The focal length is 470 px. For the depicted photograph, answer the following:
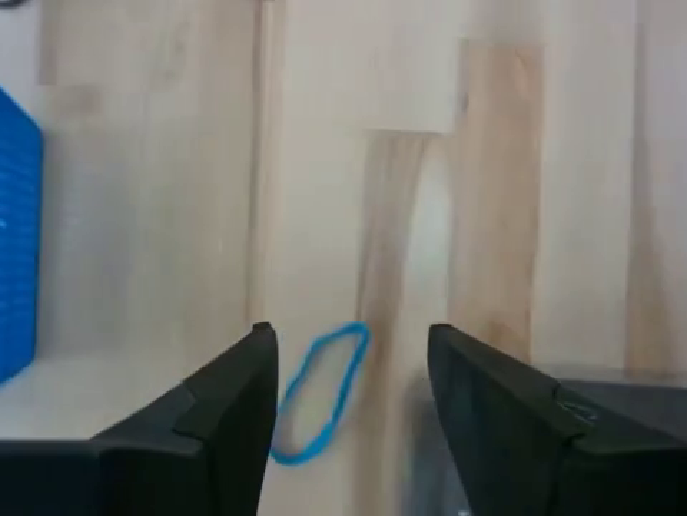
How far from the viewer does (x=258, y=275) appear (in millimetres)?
232

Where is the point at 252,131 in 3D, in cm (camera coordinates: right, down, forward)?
(-4.7, -6.4, 23.4)

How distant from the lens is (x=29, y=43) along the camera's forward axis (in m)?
0.234

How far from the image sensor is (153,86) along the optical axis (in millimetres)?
234

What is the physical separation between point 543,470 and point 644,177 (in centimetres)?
22.1

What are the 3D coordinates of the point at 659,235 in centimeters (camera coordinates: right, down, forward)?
(15.4, -1.1, 23.5)

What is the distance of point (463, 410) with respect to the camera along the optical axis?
8.8 centimetres

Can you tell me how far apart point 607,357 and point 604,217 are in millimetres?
69

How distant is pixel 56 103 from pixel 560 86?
0.258 m

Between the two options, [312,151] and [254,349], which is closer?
[254,349]

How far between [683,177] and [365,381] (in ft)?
0.607

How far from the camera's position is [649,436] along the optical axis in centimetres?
6.1

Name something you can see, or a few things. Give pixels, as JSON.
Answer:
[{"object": "thin blue rubber band", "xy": [319, 393]}]

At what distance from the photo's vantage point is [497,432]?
2.99 inches

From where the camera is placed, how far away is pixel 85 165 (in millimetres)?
232

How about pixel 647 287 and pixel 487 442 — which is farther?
pixel 647 287

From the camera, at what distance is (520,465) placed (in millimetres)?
70
